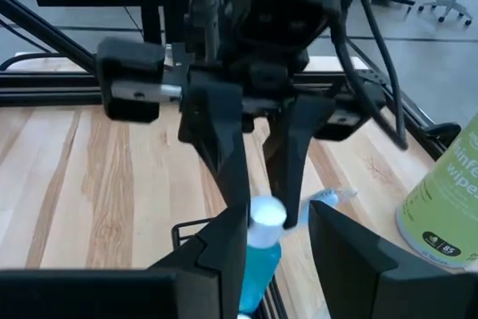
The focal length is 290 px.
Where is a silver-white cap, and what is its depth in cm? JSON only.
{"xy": [267, 206], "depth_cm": 15.7}
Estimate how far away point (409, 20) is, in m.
3.774
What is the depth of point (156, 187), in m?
0.388
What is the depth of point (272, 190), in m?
0.182
